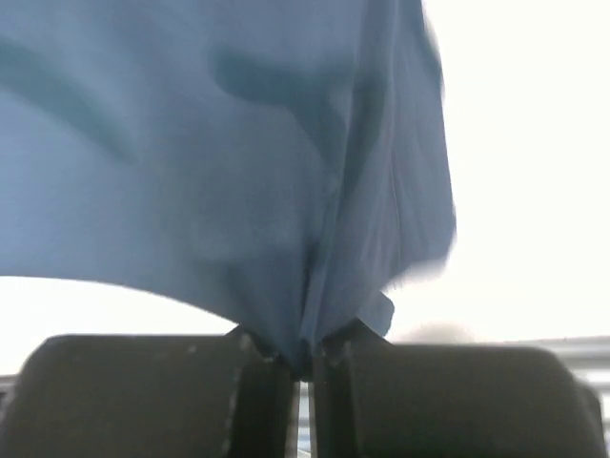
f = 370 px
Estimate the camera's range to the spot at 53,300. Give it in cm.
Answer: Depth: 40.3 cm.
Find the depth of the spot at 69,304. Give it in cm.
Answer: About 39.8 cm from the camera.
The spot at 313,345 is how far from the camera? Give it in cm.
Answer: It's roughly 7.7 cm from the lens.
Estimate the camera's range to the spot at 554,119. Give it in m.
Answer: About 0.266 m.
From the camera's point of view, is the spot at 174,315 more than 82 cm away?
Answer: no
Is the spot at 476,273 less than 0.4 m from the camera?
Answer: yes
